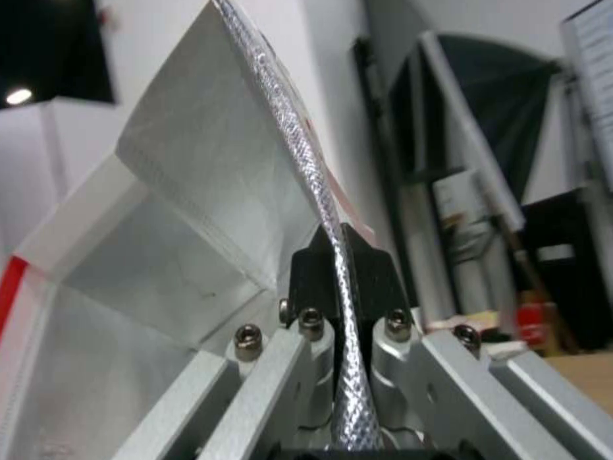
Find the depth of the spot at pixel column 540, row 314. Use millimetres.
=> 2206
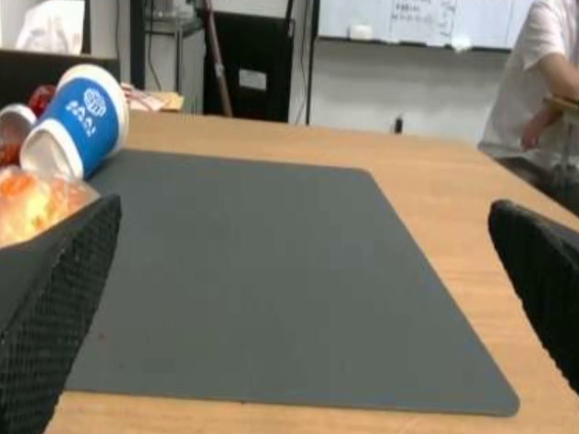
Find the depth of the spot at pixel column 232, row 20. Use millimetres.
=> 2633
